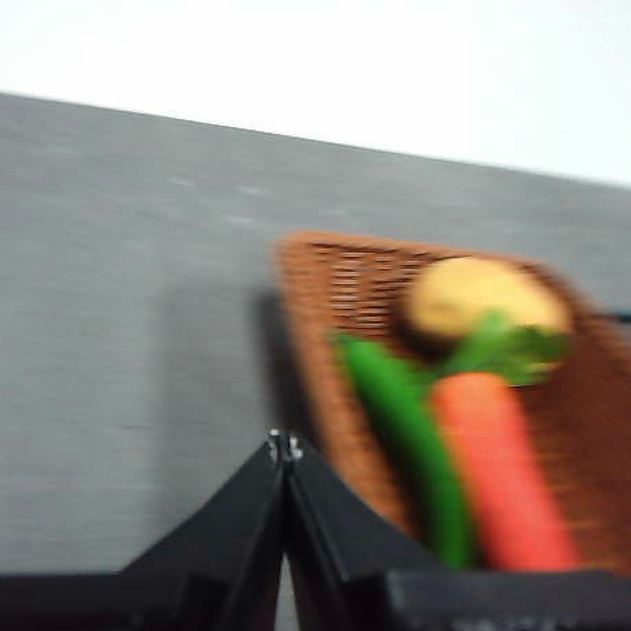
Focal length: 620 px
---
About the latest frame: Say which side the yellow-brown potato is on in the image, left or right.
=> right
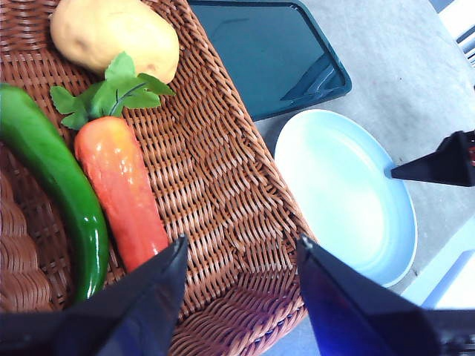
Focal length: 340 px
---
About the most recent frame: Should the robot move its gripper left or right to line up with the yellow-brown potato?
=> left
